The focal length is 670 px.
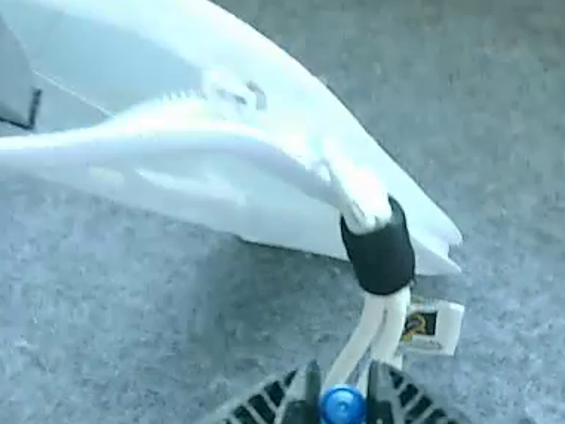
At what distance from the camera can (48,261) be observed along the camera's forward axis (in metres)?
0.372

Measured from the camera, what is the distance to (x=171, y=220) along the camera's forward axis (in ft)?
1.211

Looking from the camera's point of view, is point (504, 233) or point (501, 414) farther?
point (504, 233)

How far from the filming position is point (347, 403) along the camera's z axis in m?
0.125

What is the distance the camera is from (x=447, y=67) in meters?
0.388

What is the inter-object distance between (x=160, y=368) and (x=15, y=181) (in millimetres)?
155

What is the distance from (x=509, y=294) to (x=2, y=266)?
264 mm

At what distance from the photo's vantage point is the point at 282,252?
34.3cm

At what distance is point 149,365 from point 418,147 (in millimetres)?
178

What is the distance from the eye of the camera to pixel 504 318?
29.8 cm

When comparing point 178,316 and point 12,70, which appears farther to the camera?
point 178,316

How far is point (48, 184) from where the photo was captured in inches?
15.77

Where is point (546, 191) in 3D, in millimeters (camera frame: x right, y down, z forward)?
(134, -11, 329)

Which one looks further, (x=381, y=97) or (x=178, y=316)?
(x=381, y=97)

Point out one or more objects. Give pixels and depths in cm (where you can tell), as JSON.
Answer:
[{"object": "small tag", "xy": [427, 326], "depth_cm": 29.4}, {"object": "white cord", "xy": [377, 318]}, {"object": "blue pen", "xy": [343, 411], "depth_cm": 12.4}, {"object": "black bead", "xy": [380, 252], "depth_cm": 16.8}]

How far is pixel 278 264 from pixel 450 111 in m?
0.130

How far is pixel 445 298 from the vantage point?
309mm

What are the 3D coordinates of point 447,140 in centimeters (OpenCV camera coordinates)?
(9.0, -4.0, 36.0)
